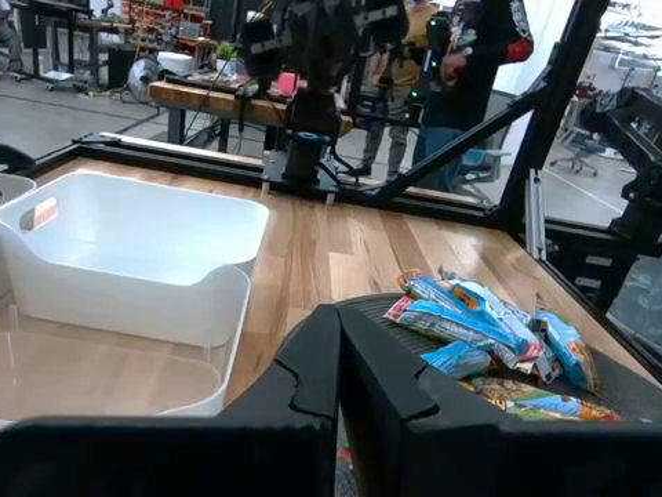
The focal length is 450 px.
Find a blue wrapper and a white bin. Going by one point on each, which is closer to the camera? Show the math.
Blue wrapper: pixel (459, 361), depth ≈ 37.2 cm
White bin: pixel (131, 250), depth ≈ 45.5 cm
Depths: 37.2 < 45.5
Closer: blue wrapper
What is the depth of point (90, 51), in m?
3.718
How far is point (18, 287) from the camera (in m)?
0.336
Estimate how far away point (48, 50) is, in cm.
374.4
